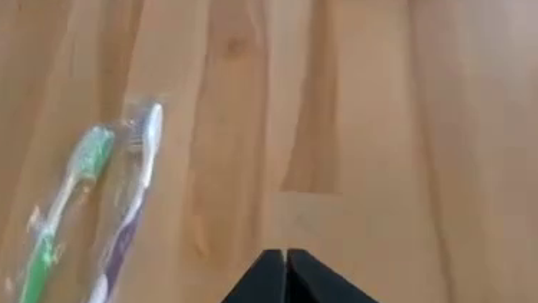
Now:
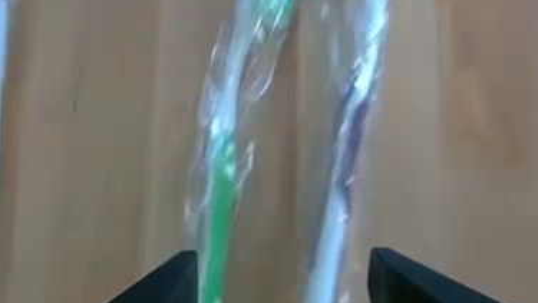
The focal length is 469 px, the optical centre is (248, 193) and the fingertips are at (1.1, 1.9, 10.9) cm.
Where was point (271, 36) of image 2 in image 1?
[85, 184]
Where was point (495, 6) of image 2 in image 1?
[216, 180]
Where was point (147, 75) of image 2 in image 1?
[7, 199]
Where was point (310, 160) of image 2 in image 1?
[94, 259]
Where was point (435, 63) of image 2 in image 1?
[176, 209]
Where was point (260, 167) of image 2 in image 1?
[66, 263]
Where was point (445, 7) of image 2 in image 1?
[192, 175]
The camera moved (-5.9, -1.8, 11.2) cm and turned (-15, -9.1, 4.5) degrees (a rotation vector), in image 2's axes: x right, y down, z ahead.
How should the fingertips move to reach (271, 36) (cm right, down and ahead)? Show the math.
Same point in image 1: (85, 184)
Lens distortion: small
Without the rotation = (85, 184) rotated by (15, 9.1, -4.5) degrees = (156, 71)
Disparity in x = 156 - 271 = -115 px
Pixels from centre = 156 - 248 = -92 px
Depth = (focal length * move right - pixels from centre * move ahead) / disparity = (469 * (-5.9) - (-92) * 11.2) / (-115) = (-2767.1 - (-1030.4)) / (-115) = -1736.7 / (-115) = 15.1 cm
Right of the camera = (x - centre x) * depth / focal length = (271 - 248) * 15.1 / 469 = 0.7 cm
Down from the camera = (y - centre y) * depth / focal length = (36 - 193) * 15.1 / 469 = -5.1 cm
Offset = (right, down, depth) - fingertips = (0.7, -5.1, 15.1) - (1.1, 1.9, 10.9) = (-0.4, -7.0, 4.2) cm
Between the fingers? no
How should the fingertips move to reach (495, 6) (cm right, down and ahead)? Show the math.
Same point in image 1: (216, 180)
Lens distortion: small
Without the rotation = (216, 180) rotated by (15, 9.1, -4.5) degrees = (285, 53)
Disparity in x = 285 - 495 = -210 px
Pixels from centre = 285 - 248 = 37 px
Depth = (focal length * move right - pixels from centre * move ahead) / disparity = (469 * (-5.9) - 37 * 11.2) / (-210) = (-2767.1 - 414.4) / (-210) = -3181.5 / (-210) = 15.2 cm
Right of the camera = (x - centre x) * depth / focal length = (495 - 248) * 15.2 / 469 = 8.0 cm
Down from the camera = (y - centre y) * depth / focal length = (6 - 193) * 15.2 / 469 = -6.1 cm
Offset = (right, down, depth) - fingertips = (8.0, -6.1, 15.2) - (1.1, 1.9, 10.9) = (6.9, -8.0, 4.3) cm
Between the fingers? no
